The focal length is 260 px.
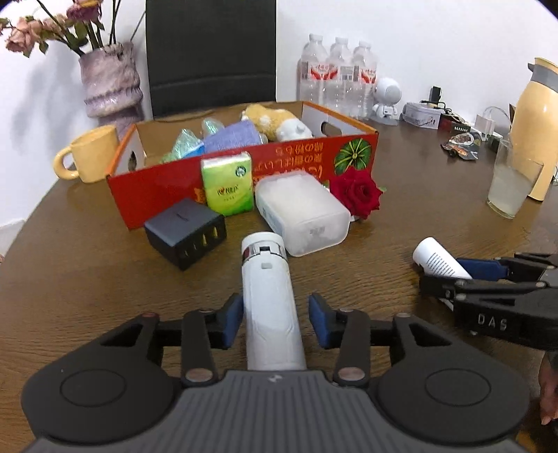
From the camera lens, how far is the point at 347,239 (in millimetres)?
253

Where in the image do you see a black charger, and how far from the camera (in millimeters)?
[187, 232], 212 millimeters

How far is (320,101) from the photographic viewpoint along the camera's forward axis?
579 mm

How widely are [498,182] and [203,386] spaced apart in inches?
17.38

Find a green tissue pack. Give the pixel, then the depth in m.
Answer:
[228,183], 0.250 m

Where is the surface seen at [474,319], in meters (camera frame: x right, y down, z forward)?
(0.129, 0.055, 0.128)

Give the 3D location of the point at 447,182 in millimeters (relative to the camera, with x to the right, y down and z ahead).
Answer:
(289, -90, 368)

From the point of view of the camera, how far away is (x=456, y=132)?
0.641m

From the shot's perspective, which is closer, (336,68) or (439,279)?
(439,279)

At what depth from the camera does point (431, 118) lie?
0.633m

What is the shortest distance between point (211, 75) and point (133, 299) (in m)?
0.430

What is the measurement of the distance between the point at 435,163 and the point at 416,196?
6.92 inches

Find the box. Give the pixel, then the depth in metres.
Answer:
(157,195), 0.249 metres

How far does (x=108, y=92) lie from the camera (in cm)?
36.8

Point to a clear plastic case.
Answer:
(302, 213)

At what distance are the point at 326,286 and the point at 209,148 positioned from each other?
0.864 feet

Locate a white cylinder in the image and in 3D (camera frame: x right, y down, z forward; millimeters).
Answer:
(269, 296), at (-4, 32, 133)

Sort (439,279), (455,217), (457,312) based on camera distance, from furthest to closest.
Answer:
1. (455,217)
2. (439,279)
3. (457,312)

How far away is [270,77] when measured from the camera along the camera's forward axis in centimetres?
45.0

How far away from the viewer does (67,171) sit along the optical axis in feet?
1.171

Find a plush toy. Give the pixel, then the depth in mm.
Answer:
(276, 120), 411 mm

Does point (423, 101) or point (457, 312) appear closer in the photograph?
point (457, 312)

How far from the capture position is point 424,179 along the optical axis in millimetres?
365
